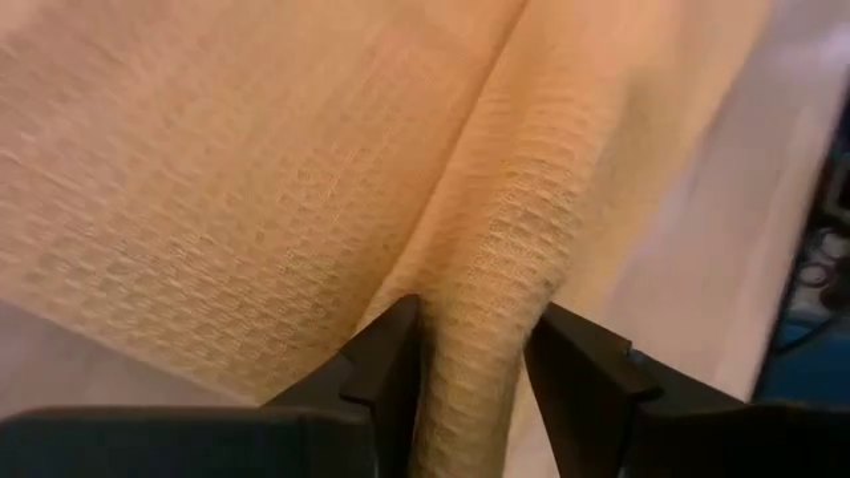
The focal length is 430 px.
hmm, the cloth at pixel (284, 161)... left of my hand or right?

left

